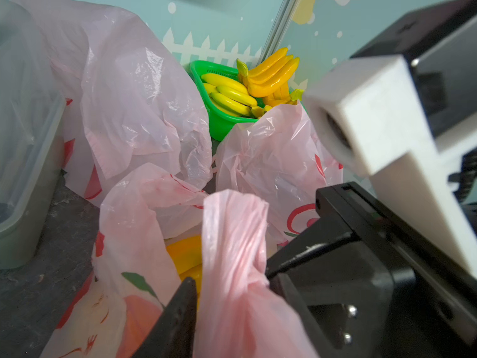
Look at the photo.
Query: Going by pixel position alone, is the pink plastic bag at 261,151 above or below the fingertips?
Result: In the image, the pink plastic bag at 261,151 is above the fingertips.
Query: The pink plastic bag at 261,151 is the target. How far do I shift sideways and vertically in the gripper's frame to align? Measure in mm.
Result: The sideways and vertical offset from the gripper's axis to the pink plastic bag at 261,151 is 48 millimetres to the right and 33 millimetres down.
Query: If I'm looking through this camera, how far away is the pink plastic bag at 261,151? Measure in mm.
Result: 364 millimetres.
